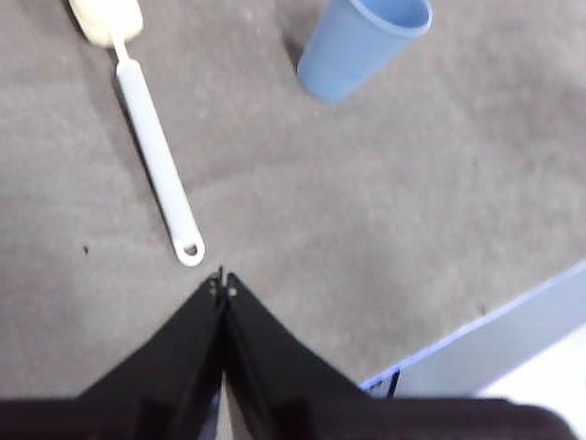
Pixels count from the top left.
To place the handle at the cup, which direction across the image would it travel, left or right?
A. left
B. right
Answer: B.
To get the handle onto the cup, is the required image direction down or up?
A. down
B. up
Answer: B.
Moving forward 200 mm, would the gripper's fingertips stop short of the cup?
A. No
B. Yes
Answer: B.
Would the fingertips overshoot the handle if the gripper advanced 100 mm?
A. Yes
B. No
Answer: B.
